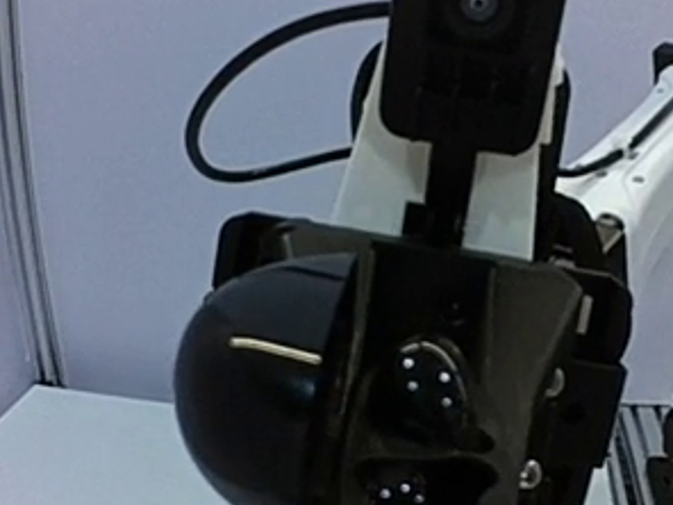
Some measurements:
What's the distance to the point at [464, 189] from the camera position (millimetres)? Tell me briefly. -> 178 millimeters from the camera.
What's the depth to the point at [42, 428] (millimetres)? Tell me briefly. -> Depth: 856 millimeters.
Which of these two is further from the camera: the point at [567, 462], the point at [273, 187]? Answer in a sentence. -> The point at [273, 187] lies farther out.
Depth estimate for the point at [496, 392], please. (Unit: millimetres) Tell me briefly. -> Roughly 128 millimeters from the viewpoint.
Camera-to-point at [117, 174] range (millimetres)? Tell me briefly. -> 891 millimeters, roughly.
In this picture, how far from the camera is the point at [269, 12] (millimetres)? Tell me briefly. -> Roughly 789 millimeters.
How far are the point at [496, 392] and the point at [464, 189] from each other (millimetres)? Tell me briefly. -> 63 millimeters
